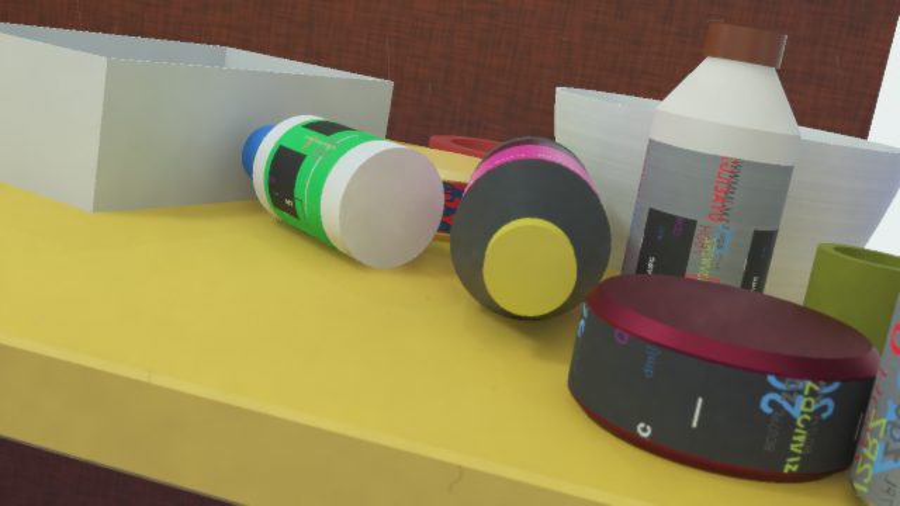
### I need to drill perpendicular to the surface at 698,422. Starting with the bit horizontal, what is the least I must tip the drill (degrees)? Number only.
0

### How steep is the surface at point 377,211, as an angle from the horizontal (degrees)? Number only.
90

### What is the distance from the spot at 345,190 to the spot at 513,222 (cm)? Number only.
9.2

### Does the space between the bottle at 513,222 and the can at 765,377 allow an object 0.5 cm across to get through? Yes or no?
yes

